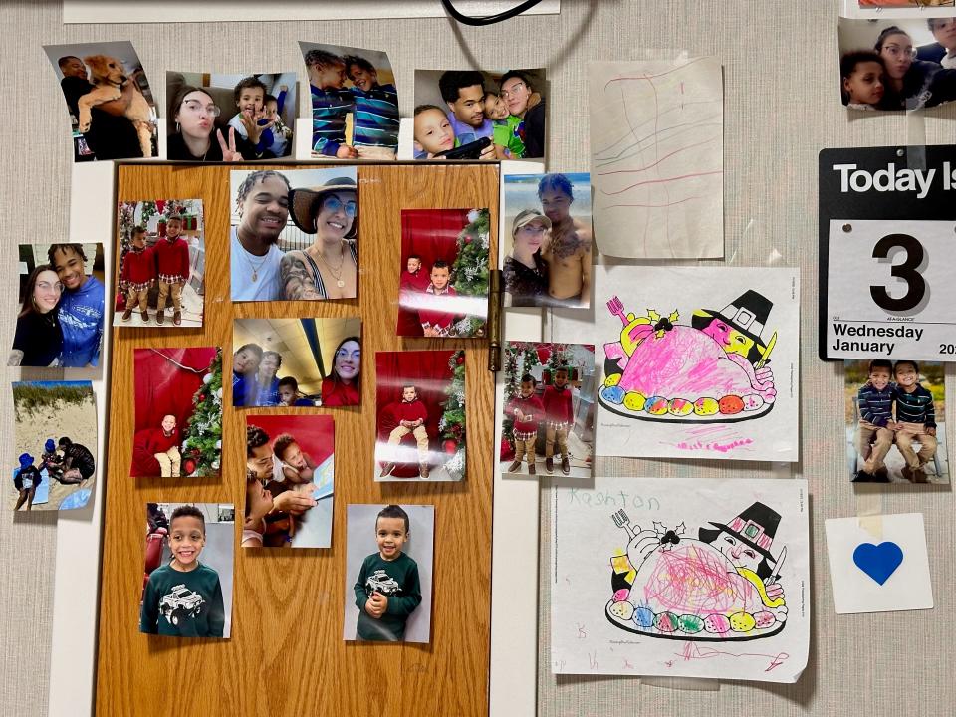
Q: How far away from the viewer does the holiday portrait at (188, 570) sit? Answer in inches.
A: Approx. 46.1 inches.
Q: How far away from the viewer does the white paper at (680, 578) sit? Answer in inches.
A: Approx. 45.0 inches.
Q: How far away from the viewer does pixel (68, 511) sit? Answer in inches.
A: Approx. 46.5 inches.
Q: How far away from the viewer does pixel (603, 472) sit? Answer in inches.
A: Approx. 45.4 inches.
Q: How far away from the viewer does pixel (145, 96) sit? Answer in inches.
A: Approx. 46.9 inches.
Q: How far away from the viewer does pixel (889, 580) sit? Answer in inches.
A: Approx. 44.5 inches.
